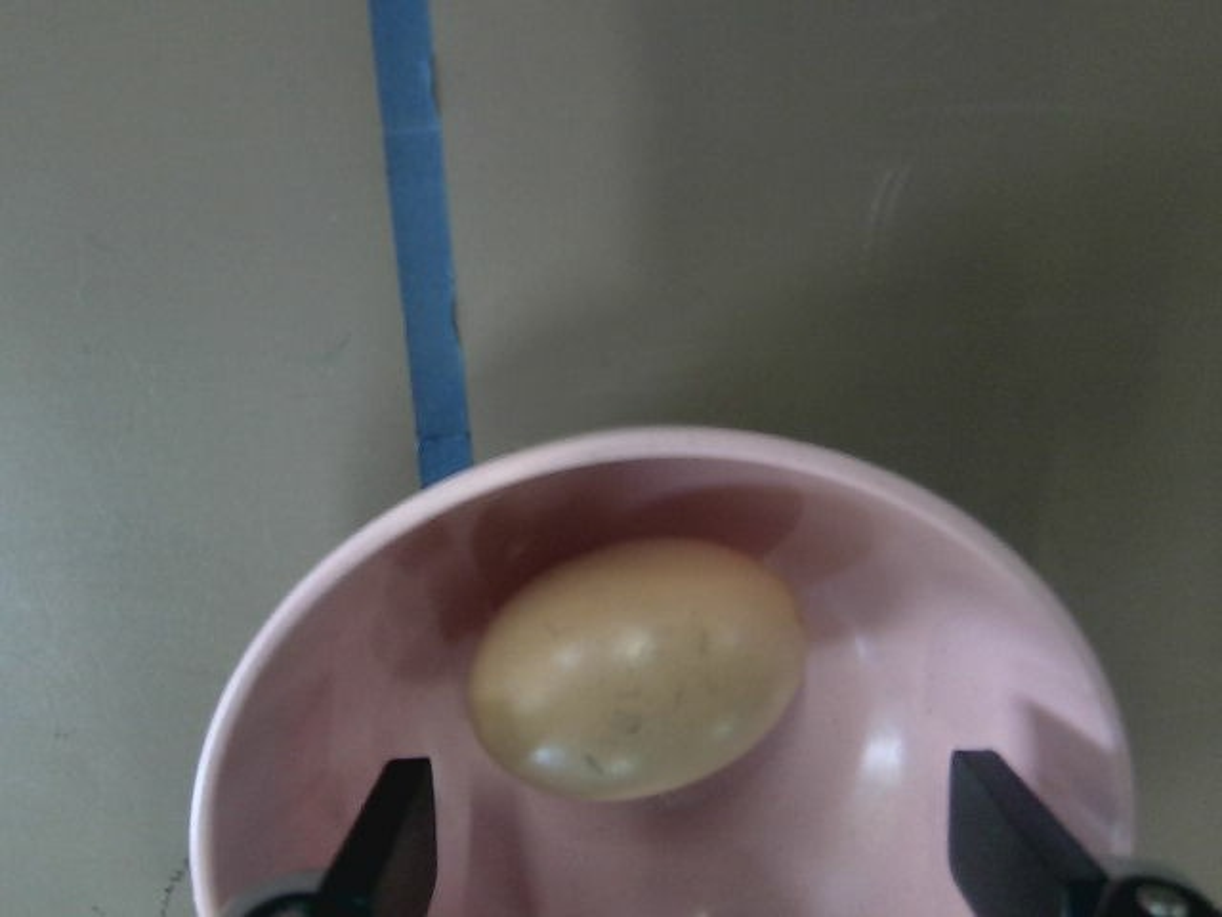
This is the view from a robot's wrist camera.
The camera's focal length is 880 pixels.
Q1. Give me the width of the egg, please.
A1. Maybe 5.9 cm.

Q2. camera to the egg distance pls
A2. Around 14.3 cm.

